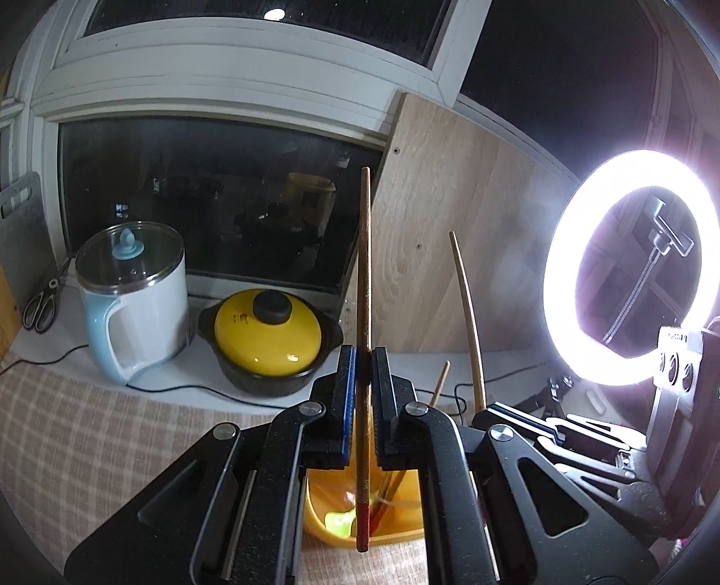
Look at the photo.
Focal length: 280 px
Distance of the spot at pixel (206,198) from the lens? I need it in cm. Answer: It's about 38.5 cm away.
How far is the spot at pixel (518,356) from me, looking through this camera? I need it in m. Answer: Roughly 0.608 m from the viewpoint.
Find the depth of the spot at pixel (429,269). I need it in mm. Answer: Approximately 425 mm.
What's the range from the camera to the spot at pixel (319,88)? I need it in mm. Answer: Around 279 mm.
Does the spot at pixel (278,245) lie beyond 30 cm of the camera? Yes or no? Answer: yes
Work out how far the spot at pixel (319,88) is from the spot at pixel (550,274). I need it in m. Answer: That's roughly 0.331 m.
